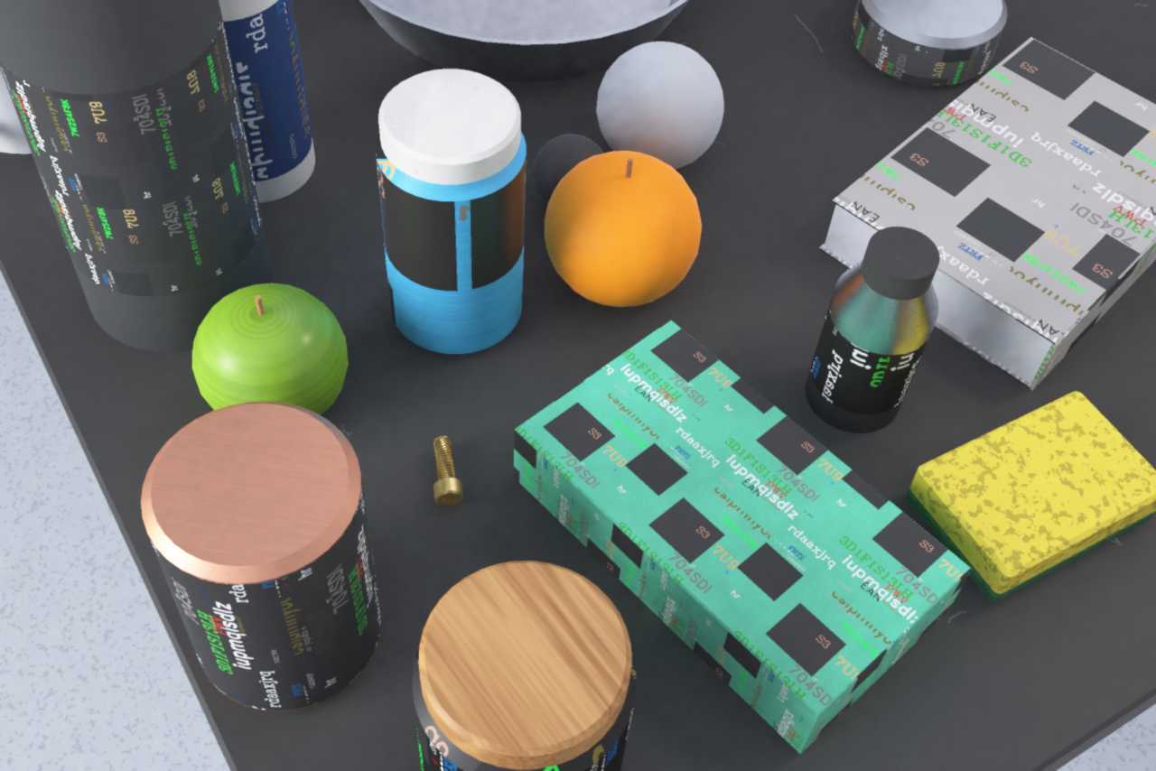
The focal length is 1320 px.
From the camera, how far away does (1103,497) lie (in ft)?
1.85

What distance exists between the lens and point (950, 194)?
659 mm

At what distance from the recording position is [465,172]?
1.743 ft

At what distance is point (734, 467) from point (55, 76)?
0.30 m

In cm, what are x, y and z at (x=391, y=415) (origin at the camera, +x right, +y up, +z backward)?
(-8.5, -1.4, -60.2)

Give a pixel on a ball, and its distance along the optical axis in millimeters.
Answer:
[661,103], 658 millimeters

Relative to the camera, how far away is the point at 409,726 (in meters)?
0.51

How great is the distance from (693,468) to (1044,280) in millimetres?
209

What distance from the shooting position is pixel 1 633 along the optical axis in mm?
1526

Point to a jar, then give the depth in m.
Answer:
[452, 209], 0.543 m

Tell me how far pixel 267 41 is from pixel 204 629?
0.28 meters

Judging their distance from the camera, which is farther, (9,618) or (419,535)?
(9,618)

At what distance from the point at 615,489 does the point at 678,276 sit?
0.13m

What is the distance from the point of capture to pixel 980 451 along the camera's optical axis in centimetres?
57.7

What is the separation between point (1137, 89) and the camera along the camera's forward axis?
0.77 meters

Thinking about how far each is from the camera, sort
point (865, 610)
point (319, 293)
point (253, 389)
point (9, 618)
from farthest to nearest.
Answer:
point (9, 618) → point (319, 293) → point (253, 389) → point (865, 610)

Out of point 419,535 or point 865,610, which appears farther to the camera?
point 419,535

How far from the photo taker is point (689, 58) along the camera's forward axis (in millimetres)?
668

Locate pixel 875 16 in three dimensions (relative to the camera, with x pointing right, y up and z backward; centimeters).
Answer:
(16.9, 21.0, -74.9)
